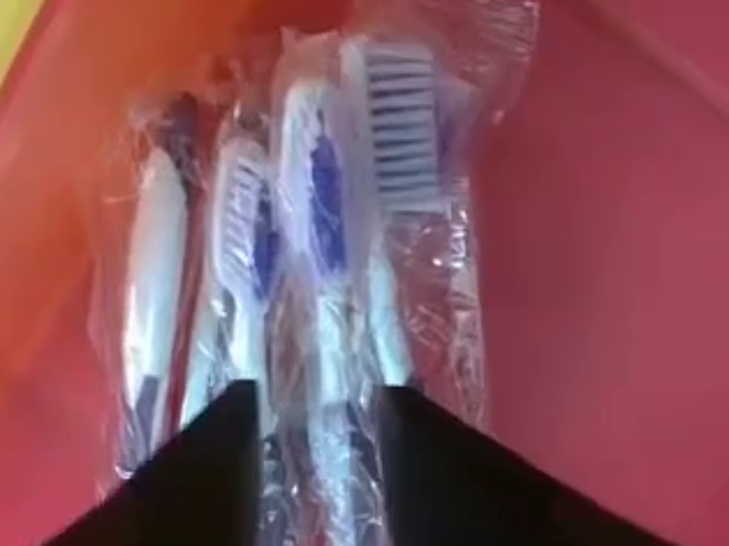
Operator: distance from camera to the pink tray at [727, 262] (inches)?
Robot: around 6 inches
Operator: How far is the spot at [221, 461] from where the picture was taken (inches)?
Robot: around 3 inches
Operator: Find out if the spot at [408, 186] is farther than 6.2 inches from the camera
Return a boolean.
Robot: false
Operator: what depth is the spot at [234, 188] at
In inches, please.
Robot: around 5 inches
Operator: If you stretched a string from the spot at [408, 186] straight to the pink tray at [727, 262], how long would it be (inches)?
Robot: around 3 inches
Operator: camera to the spot at [635, 82] distance pls
In inches, please.
Robot: around 6 inches
Operator: Which has the larger depth value, the spot at [369, 193] or the spot at [197, 54]?
Robot: the spot at [197, 54]
